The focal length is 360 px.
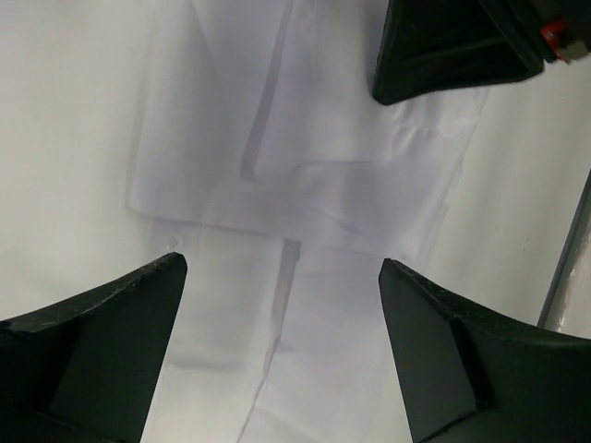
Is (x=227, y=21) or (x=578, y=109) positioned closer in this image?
(x=227, y=21)

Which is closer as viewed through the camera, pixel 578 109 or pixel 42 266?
pixel 42 266

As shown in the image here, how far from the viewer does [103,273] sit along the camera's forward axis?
0.195 metres

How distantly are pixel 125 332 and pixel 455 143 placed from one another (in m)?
0.206

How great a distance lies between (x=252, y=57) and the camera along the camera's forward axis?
191 millimetres

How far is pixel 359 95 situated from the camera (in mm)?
207

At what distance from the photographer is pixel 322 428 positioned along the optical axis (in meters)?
0.239

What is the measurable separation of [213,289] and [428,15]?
6.64 inches

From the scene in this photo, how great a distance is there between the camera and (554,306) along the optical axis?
10.54 inches

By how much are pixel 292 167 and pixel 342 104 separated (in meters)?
0.046

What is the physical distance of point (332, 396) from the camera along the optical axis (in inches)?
9.26

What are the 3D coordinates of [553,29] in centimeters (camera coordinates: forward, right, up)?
(12.0, 8.6, 6.6)

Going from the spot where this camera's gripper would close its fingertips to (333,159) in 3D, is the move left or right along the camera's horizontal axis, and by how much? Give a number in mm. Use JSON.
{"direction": "right", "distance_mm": 28}

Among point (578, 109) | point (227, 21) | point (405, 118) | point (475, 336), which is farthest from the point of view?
point (578, 109)

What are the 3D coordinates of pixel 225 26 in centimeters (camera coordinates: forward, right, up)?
(18.6, -3.6, 10.3)

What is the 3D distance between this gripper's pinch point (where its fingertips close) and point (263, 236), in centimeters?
6.2

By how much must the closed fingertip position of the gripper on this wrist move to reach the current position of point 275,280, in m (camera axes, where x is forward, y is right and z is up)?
(0.064, -0.006, -0.016)

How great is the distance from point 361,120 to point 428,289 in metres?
0.131

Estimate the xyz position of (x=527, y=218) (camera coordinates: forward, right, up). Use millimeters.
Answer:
(251, 162, 5)

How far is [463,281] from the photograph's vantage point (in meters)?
0.245

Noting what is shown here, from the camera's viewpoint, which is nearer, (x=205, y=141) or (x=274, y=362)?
(x=205, y=141)

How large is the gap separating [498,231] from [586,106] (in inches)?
4.20

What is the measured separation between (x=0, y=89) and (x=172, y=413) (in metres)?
0.195

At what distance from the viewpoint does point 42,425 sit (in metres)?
0.072

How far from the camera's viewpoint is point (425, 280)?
115mm

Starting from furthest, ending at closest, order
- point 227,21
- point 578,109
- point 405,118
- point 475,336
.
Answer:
point 578,109
point 405,118
point 227,21
point 475,336

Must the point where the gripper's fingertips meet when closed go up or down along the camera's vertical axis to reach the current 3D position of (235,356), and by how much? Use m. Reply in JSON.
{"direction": "down", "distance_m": 0.062}
